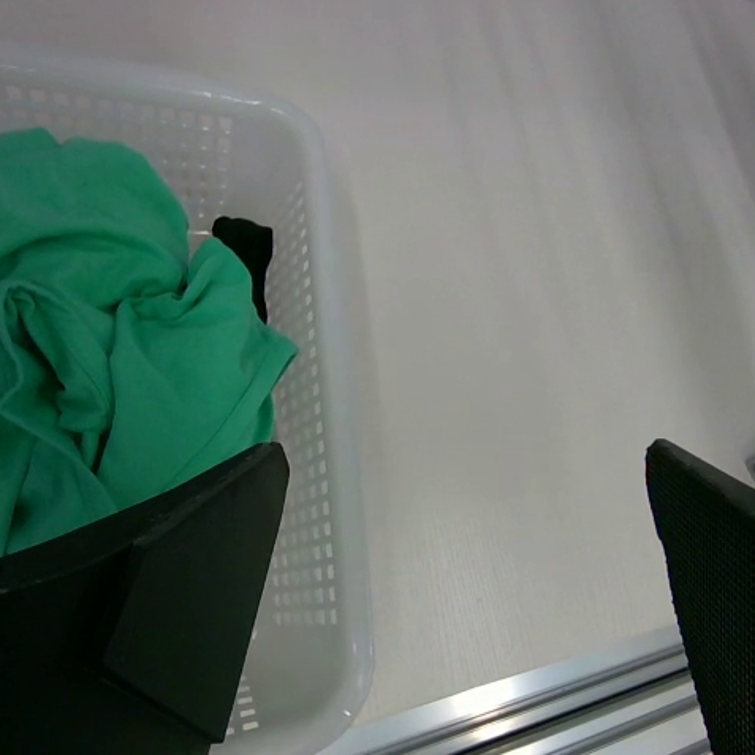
Query: Tool tip moves 6 inches along its heading. Still short of the black garment at (246,239) afterwards? Answer yes or no.
Result: yes
Query: how much left or right till im lined up with the white basket at (238,154)
Give it in inches.
Result: left 5.3 inches
Query: Suppose you drive the end effector forward by 2 inches. Would you still come up short of the green garment at (111,366)? Answer yes or no.
Result: yes
Query: On which side, left or right, of the fingers is the black garment at (246,239)?
Result: left
Query: State whether the green garment at (111,366) appears left or right of the gripper.
Result: left
Query: What's the approach distance from the fingertips to the white basket at (238,154) (inches)?
Result: 10.2 inches
